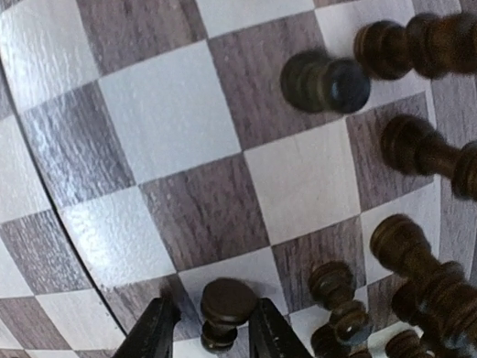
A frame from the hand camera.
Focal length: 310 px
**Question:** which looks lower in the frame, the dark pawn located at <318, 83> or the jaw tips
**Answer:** the jaw tips

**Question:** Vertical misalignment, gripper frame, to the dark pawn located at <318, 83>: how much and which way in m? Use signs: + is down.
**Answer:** -0.076

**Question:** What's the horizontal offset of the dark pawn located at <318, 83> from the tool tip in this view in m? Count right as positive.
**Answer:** 0.019

